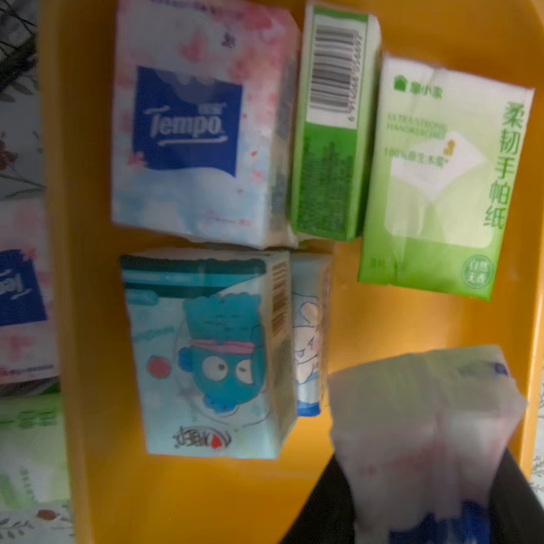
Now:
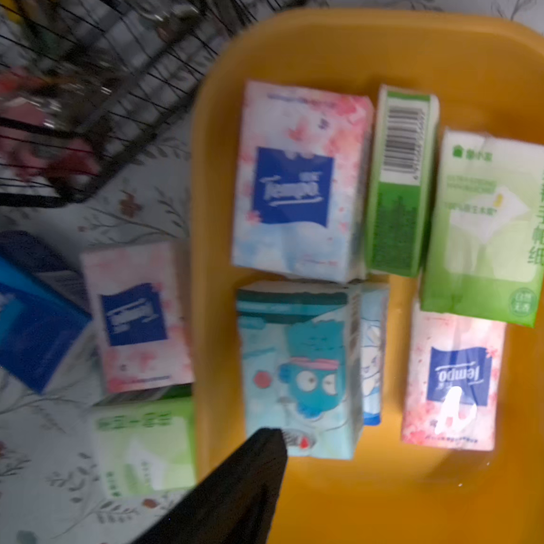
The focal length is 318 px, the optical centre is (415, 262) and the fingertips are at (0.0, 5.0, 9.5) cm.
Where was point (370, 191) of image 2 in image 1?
[295, 135]
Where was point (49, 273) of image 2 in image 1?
out of view
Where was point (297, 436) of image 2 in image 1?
[207, 435]
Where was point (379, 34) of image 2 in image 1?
out of view
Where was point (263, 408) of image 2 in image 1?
[162, 402]
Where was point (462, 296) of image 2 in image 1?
[406, 265]
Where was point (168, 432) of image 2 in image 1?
[52, 434]
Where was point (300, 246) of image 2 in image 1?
[202, 200]
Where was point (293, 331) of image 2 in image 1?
[195, 307]
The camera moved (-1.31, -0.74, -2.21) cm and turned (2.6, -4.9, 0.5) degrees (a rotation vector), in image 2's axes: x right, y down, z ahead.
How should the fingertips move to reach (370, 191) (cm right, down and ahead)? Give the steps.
Match in image 1: (295, 135)
Lens distortion: small
Without the rotation = (295, 135) rotated by (-2.6, 4.9, -0.5) degrees = (326, 156)
Disparity in x = 326 - 370 = -44 px
Pixels from centre = 326 - 415 = -89 px
Depth = (focal length × move right - pixels from centre × move ahead) / disparity = (318 × (-1.31) - (-89) × (-2.21)) / (-44) = (-416.58 - 196.69) / (-44) = -613.27 / (-44) = 13.9 cm
Right of the camera ≈ -2.0 cm
Down from the camera ≈ -2.9 cm
From the fingertips = (right, down, depth) - fingertips = (-2.0, -2.9, 13.9) - (0.0, 5.0, 9.5) = (-2.0, -7.9, 4.4) cm
Between the fingers? no
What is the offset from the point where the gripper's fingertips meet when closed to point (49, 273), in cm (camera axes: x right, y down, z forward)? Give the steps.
Match in image 1: out of view, so can't triangulate
Depth by eye ≈ 17.9 cm
Right of the camera = (x - centre x) × depth / focal length = (49 - 415) × 17.9 / 318 = -20.6 cm
Down from the camera = (y - centre y) × depth / focal length = (273 - 262) × 17.9 / 318 = 0.6 cm
From the fingertips = (right, down, depth) - fingertips = (-20.6, 0.6, 17.9) - (0.0, 5.0, 9.5) = (-20.6, -4.4, 8.4) cm
Between the fingers? no
